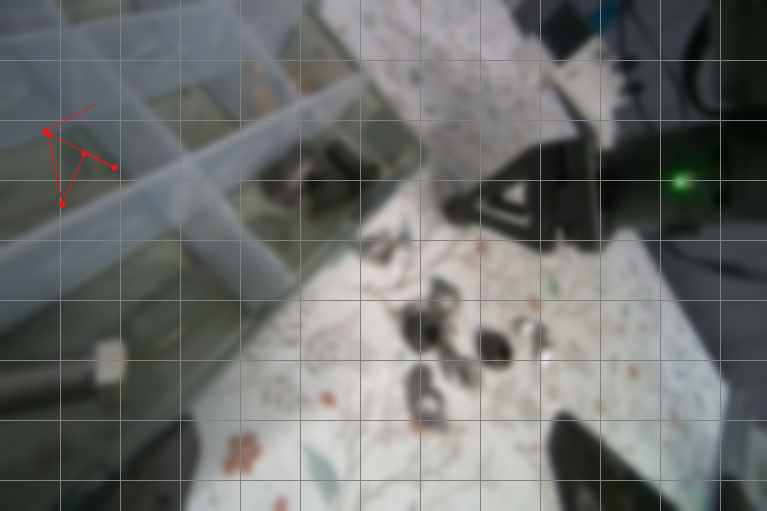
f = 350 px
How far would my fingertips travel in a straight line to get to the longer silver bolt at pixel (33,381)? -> 11.6 centimeters
